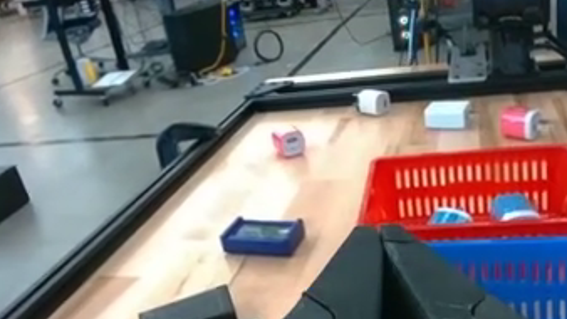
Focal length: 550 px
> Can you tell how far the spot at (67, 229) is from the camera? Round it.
2.47 metres
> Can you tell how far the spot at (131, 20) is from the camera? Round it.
5.09 metres
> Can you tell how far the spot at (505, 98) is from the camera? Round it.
0.67 metres
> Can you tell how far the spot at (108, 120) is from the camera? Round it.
3.83 metres
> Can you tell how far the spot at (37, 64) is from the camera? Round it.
5.40 metres
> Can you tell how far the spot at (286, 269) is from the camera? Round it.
0.43 metres
